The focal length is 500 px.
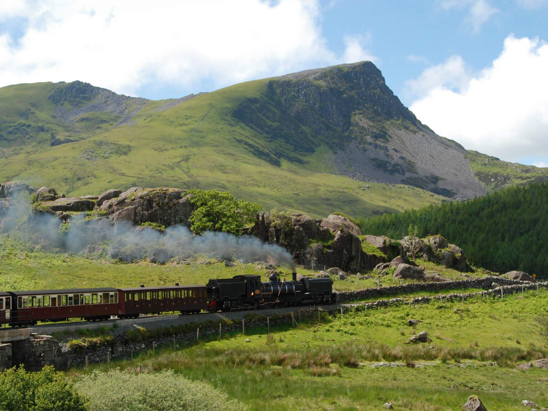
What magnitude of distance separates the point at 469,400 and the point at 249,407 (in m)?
10.8

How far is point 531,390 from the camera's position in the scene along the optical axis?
29359mm

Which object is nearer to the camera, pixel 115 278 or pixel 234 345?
pixel 234 345

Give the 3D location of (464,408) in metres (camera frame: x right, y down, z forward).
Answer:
(9.23, 9.86, 24.46)

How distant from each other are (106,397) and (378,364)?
2138 centimetres

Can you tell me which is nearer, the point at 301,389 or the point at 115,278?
the point at 301,389

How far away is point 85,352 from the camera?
3422cm

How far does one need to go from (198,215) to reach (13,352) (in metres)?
47.6

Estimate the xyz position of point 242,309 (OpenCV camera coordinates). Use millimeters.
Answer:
(-3076, 10165, 49023)

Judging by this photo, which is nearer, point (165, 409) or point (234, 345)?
point (165, 409)

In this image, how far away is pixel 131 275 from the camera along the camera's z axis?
61679 millimetres

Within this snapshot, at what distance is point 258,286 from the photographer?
4996cm

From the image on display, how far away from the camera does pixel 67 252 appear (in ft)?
235

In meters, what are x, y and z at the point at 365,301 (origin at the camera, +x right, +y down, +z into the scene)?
(10.55, 11.02, 58.02)

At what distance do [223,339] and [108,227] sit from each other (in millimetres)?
41892

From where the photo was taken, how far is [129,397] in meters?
19.1

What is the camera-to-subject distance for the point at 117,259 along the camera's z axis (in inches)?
2796

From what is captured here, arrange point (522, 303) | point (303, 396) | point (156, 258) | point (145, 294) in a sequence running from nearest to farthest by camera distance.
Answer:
point (303, 396)
point (145, 294)
point (522, 303)
point (156, 258)

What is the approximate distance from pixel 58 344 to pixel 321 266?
5053 centimetres

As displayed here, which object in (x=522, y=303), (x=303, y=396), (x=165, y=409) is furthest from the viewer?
(x=522, y=303)

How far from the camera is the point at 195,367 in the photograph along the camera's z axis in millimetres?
31160

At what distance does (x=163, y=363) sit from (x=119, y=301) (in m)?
12.4

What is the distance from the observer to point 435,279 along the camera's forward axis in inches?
2856
